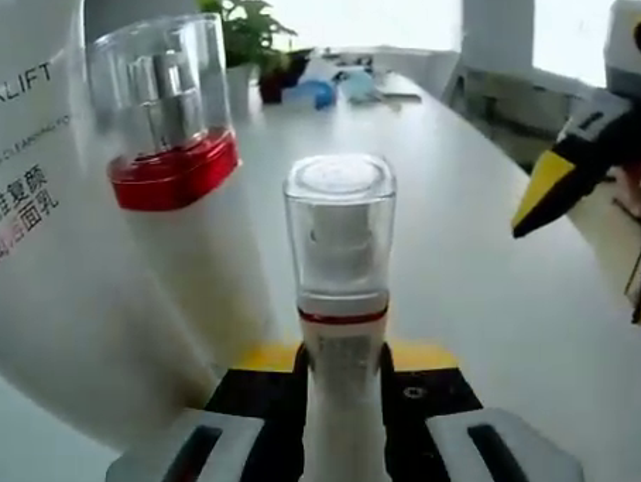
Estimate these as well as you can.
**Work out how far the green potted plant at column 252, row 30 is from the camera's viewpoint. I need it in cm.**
Looks like 65.8 centimeters.

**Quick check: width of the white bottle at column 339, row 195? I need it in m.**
Around 0.026 meters, I'd say.

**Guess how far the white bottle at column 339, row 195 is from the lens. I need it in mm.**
75 millimeters from the camera.

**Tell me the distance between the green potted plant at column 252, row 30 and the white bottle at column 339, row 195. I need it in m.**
~0.785 meters

